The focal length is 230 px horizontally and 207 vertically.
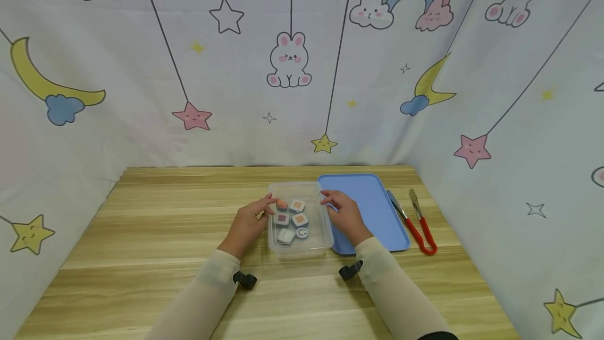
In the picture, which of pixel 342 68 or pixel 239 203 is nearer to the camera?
pixel 342 68

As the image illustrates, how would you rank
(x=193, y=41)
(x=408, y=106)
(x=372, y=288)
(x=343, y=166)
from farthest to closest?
(x=343, y=166) > (x=408, y=106) > (x=193, y=41) > (x=372, y=288)

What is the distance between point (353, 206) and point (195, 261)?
1.326ft

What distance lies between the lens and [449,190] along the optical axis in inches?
27.32

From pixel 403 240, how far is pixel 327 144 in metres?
0.393

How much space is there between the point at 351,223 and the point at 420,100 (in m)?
0.459

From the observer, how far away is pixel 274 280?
21.04 inches

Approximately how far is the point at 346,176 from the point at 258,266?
40.9 centimetres

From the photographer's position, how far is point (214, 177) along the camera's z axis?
30.17 inches

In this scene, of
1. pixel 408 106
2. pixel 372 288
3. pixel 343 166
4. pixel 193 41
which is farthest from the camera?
pixel 343 166

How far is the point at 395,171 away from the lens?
0.872 metres

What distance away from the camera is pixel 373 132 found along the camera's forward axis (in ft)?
2.453

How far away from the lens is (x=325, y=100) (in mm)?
653

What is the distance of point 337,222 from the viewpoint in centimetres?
54.8

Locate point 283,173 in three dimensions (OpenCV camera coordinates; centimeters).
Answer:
(-8.1, 1.4, 82.5)

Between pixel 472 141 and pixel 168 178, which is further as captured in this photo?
pixel 168 178

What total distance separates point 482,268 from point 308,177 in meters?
0.557

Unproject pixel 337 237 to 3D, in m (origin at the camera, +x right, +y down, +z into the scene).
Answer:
(0.083, 0.198, 0.613)

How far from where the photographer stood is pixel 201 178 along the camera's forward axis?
75.6 centimetres

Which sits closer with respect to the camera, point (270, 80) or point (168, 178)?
point (270, 80)

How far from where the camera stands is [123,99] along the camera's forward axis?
588mm

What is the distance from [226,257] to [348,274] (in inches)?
10.48

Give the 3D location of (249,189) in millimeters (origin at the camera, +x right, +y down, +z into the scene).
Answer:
(-181, 71, 742)
